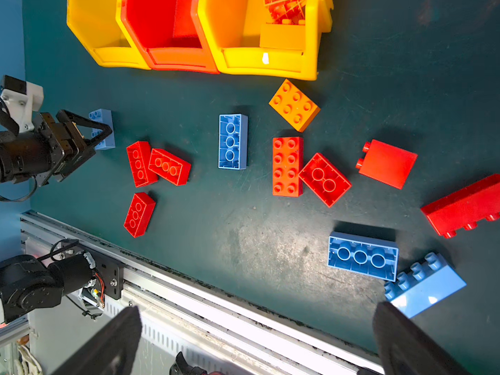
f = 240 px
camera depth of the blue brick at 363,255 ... 244 mm
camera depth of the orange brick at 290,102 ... 265 mm
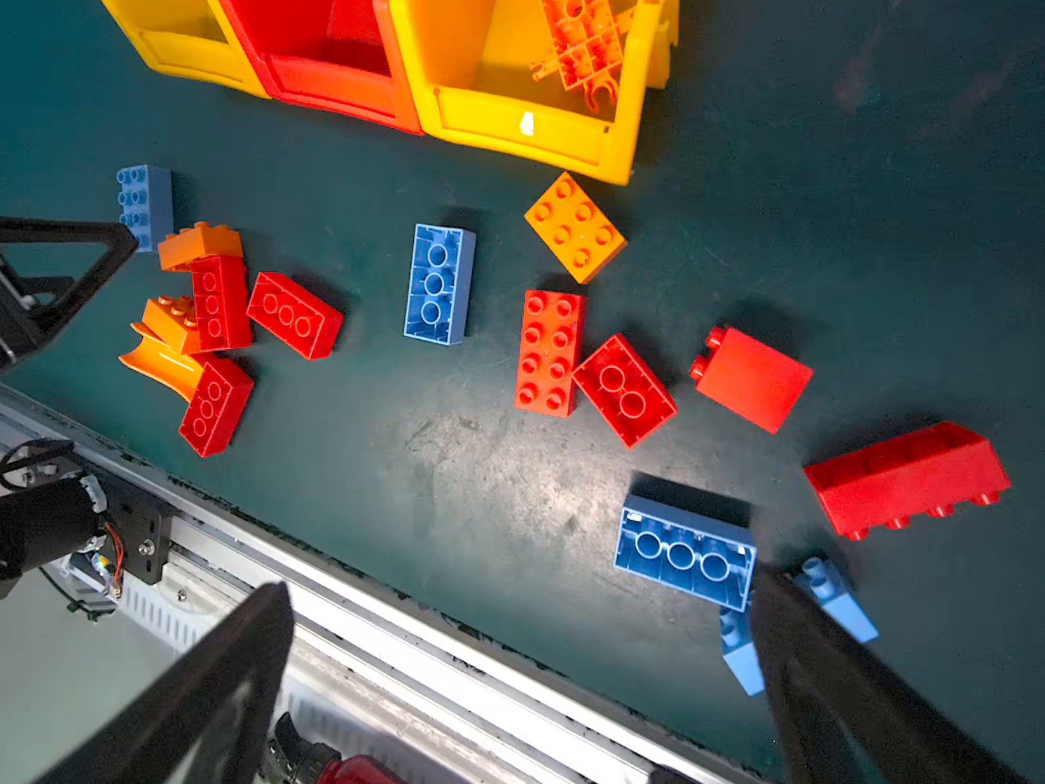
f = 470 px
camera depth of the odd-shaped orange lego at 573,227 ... 252 mm
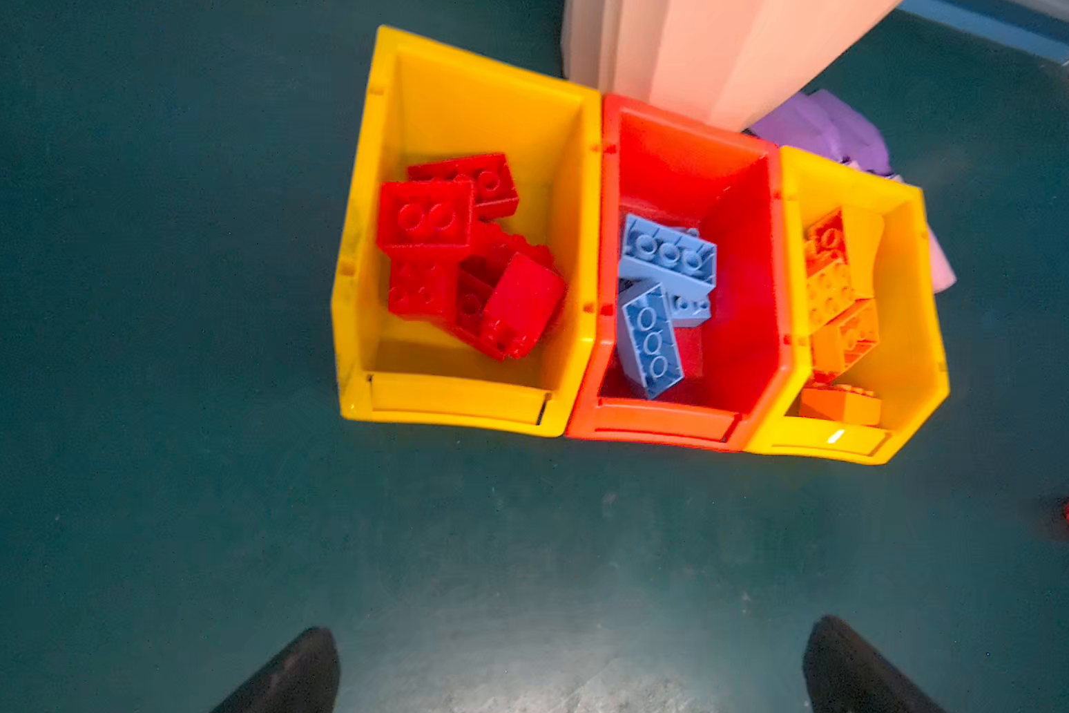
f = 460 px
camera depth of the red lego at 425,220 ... 228 mm
